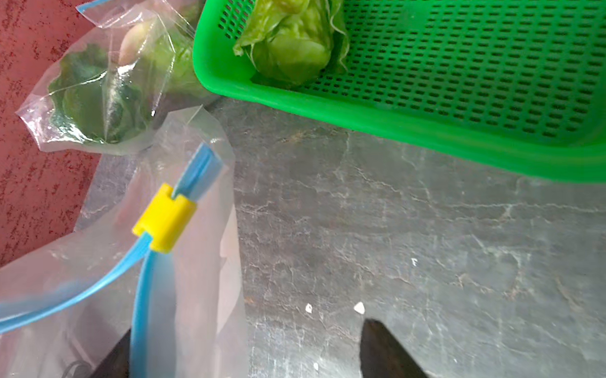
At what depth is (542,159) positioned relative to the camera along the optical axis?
19.3cm

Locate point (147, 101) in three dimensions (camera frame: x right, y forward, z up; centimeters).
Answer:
(-17.8, 36.3, 9.3)

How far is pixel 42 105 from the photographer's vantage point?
344mm

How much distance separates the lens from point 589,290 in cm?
25.6

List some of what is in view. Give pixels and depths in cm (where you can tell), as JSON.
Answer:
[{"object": "slider", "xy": [166, 217]}, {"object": "filled bag", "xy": [110, 87], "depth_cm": 34.3}]

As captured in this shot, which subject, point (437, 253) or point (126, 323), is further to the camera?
point (126, 323)

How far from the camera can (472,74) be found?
0.996 ft

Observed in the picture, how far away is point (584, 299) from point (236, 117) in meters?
0.347

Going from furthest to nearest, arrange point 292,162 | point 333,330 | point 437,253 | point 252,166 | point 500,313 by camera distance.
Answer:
point 252,166
point 292,162
point 333,330
point 437,253
point 500,313

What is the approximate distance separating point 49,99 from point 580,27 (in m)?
0.492

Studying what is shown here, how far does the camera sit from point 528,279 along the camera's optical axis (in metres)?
0.271

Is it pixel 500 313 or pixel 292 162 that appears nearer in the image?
pixel 500 313

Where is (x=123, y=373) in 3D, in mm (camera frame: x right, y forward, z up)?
(-41, 77, -39)

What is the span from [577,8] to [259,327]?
0.365 meters

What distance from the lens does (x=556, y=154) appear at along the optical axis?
193mm

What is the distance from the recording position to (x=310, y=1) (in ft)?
0.927

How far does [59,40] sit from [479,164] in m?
0.625

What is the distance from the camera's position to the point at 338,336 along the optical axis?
0.324 metres
